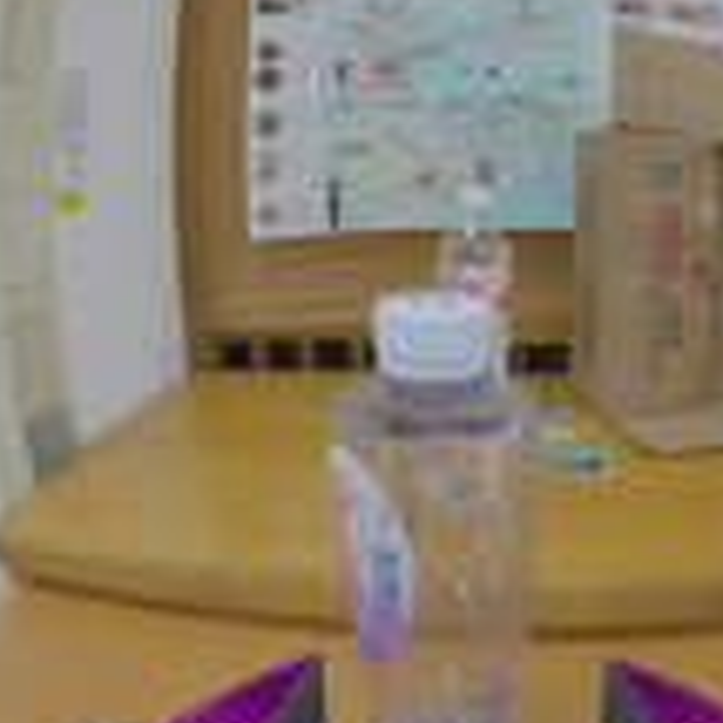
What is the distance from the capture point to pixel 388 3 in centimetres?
70.6

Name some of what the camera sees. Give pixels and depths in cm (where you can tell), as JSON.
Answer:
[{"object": "brown cardboard box", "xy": [679, 260], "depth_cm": 51.2}, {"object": "wooden table", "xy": [118, 706], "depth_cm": 29.3}, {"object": "clear plastic water bottle", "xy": [435, 570]}]

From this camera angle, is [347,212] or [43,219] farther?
[347,212]

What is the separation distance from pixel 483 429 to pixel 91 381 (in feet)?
1.89

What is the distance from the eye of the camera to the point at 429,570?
0.510 ft

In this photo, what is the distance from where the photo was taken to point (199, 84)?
783 millimetres

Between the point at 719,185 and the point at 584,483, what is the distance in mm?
367

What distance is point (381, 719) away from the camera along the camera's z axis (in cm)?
18.5

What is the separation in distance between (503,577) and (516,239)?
658 mm

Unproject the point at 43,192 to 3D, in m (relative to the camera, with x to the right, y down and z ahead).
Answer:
(-0.332, -0.181, 0.522)

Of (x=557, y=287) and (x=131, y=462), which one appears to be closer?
(x=131, y=462)

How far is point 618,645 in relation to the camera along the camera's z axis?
1.015 ft

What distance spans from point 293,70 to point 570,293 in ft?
1.62

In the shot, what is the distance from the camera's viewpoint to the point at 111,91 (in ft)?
1.98

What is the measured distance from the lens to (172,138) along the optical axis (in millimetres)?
755

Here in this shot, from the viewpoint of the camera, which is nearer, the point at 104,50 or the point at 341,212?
the point at 104,50

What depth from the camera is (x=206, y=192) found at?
0.82m

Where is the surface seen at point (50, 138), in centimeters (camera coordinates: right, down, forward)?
(-33.2, -24.0, 51.7)
